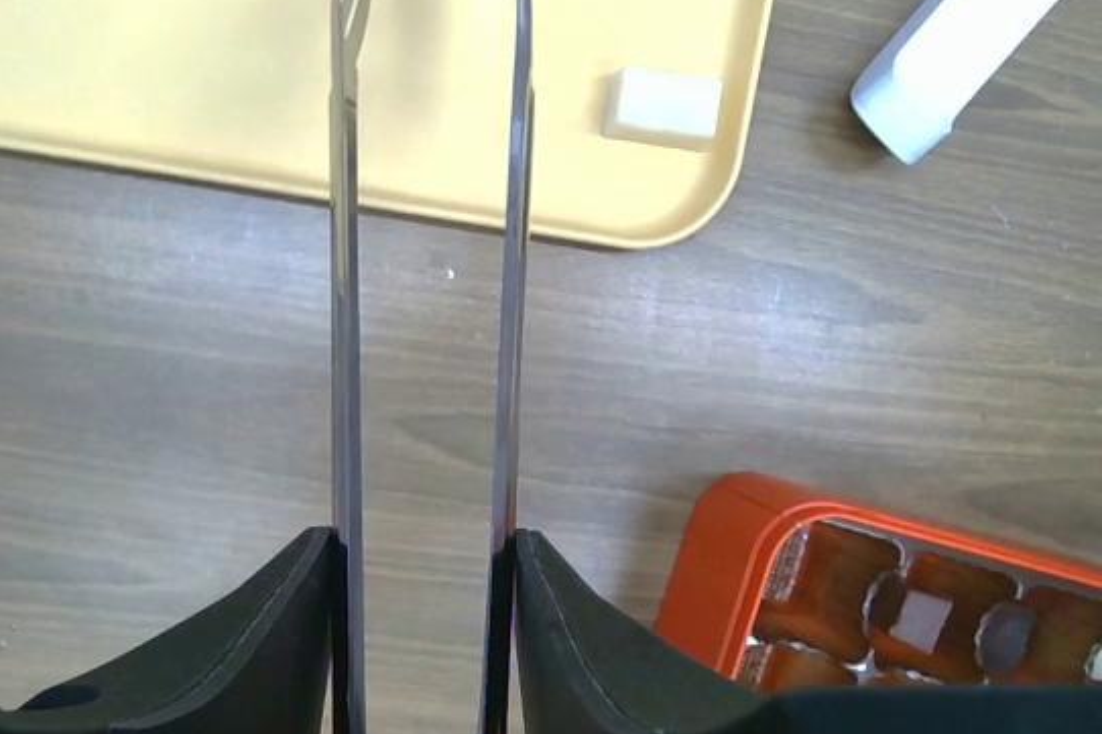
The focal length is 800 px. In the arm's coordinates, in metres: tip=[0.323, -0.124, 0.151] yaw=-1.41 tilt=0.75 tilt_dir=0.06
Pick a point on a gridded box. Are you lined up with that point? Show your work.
Gridded box: at (735, 547)
Spot straight below the gripper: (403, 456)
Gap right in the picture ≈ 0.106 m
Gap up in the picture ≈ -0.027 m
Picture right, in the arm's axes = (cos(yaw), sin(yaw)) = (cos(-1.41), sin(-1.41)) = (0.160, -0.987)
Picture up, in the arm's axes = (-sin(yaw), cos(yaw)) = (0.987, 0.160)
Move = gap right × picture right + gap up × picture up = 0.106 × (0.160, -0.987) + (-0.027) × (0.987, 0.160) = (-0.010, -0.109) m
Goal = tip + move = (0.323, -0.124) + (-0.010, -0.109) = (0.313, -0.233) m
Length of the move = √((-0.010)² + (-0.109)²) = 0.109 m
Lined up (within 0.02 m)? 0.109 ≥ 0.02, so no
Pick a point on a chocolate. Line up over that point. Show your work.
Chocolate: at (913, 608)
Spot straight below the gripper: (403, 456)
Gap right in the picture ≈ 0.172 m
Gap up in the picture ≈ -0.051 m
Picture right, in the arm's axes = (cos(yaw), sin(yaw)) = (cos(-1.41), sin(-1.41)) = (0.160, -0.987)
Picture up, in the arm's axes = (-sin(yaw), cos(yaw)) = (0.987, 0.160)
Move = gap right × picture right + gap up × picture up = 0.172 × (0.160, -0.987) + (-0.051) × (0.987, 0.160) = (-0.023, -0.178) m
Goal = tip + move = (0.323, -0.124) + (-0.023, -0.178) = (0.300, -0.302) m
Length of the move = √((-0.023)² + (-0.178)²) = 0.179 m
Lined up before moving (within 0.02 m)? 0.179 ≥ 0.02, so no
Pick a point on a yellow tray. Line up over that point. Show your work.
Yellow tray: at (104, 55)
Spot straight below the gripper: (403, 456)
Gap right in the picture ≈ -0.093 m
Gap up in the picture ≈ 0.132 m
Picture right, in the arm's axes = (cos(yaw), sin(yaw)) = (cos(-1.41), sin(-1.41)) = (0.160, -0.987)
Picture up, in the arm's axes = (-sin(yaw), cos(yaw)) = (0.987, 0.160)
Move = gap right × picture right + gap up × picture up = -0.093 × (0.160, -0.987) + 0.132 × (0.987, 0.160) = (0.115, 0.113) m
Goal = tip + move = (0.323, -0.124) + (0.115, 0.113) = (0.438, -0.011) m
Length of the move = √(0.115² + 0.113²) = 0.161 m
Lined up before moving (within 0.02 m)? 0.161 ≥ 0.02, so no
